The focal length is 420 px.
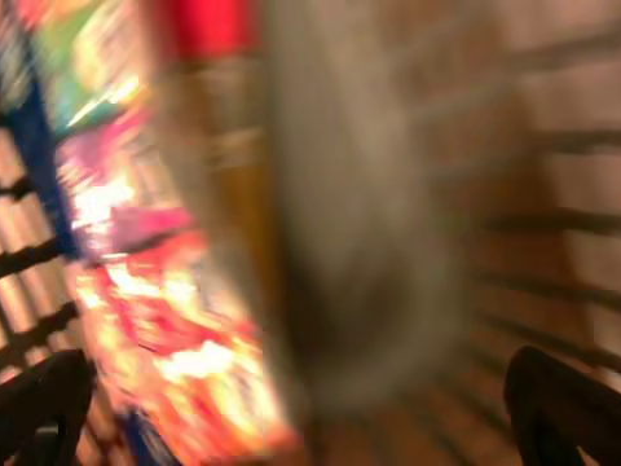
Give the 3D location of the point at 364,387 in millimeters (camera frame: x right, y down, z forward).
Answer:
(40, 115, 313)

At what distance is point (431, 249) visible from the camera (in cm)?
30.3

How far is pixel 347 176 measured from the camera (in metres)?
0.289

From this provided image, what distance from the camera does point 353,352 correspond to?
307 millimetres

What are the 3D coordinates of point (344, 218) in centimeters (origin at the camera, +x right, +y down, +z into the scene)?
(2.4, -1.0, 29.3)

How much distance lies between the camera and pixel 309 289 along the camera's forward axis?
0.967 ft

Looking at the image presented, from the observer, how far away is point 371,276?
0.301 m

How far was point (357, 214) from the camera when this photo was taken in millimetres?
294

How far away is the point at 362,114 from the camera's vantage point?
0.285 metres

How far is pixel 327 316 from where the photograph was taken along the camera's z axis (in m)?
0.300

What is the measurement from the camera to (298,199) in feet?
0.937

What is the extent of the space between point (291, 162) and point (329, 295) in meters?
0.097

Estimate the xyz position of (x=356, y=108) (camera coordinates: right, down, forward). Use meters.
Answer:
(0.031, -0.084, 0.284)
